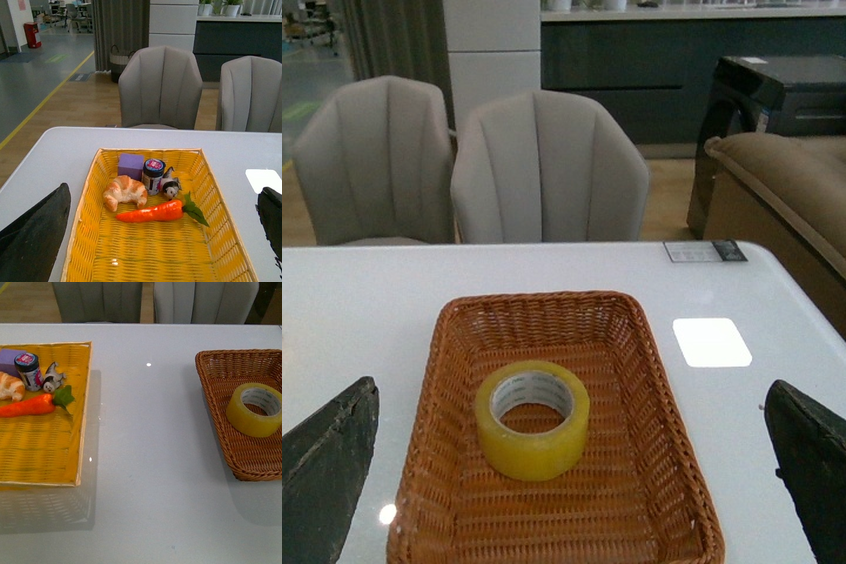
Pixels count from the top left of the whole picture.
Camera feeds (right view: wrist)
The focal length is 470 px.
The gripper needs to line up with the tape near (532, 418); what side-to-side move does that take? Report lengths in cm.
left: 1.1 cm
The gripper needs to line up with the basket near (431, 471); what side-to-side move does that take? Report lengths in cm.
left: 9.7 cm
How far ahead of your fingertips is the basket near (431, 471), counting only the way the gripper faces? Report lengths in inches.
7.5 in
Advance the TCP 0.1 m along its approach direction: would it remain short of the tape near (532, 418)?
yes
